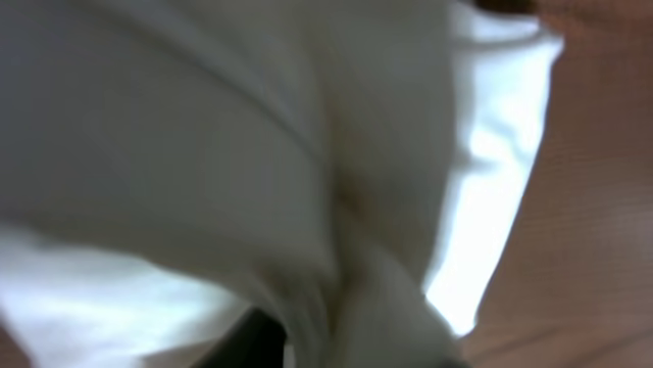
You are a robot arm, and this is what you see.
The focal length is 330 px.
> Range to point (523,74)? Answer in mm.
Depth: 142 millimetres.
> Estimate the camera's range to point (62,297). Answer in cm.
16.9 centimetres, roughly.
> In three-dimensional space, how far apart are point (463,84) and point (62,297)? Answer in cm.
Looks like 22.1 centimetres.
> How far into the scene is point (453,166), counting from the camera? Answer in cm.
Maybe 15.6 centimetres.
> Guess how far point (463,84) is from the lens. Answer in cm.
Estimated at 14.1 centimetres.
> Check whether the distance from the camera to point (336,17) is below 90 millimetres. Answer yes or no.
no
